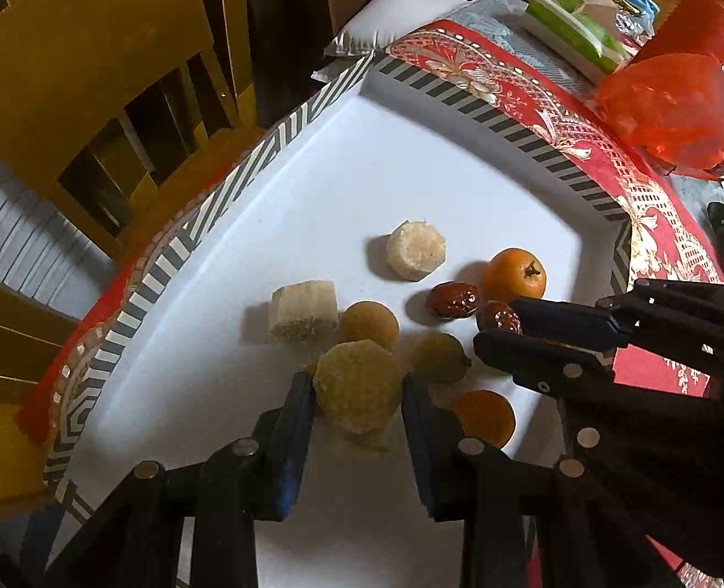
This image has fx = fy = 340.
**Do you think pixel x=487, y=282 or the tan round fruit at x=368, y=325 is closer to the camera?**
Should be the tan round fruit at x=368, y=325.

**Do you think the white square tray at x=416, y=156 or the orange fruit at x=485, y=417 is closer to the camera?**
Should be the orange fruit.

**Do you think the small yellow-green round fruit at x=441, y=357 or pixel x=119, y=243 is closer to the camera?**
Should be the small yellow-green round fruit at x=441, y=357.

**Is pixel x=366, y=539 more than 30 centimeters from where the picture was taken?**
no

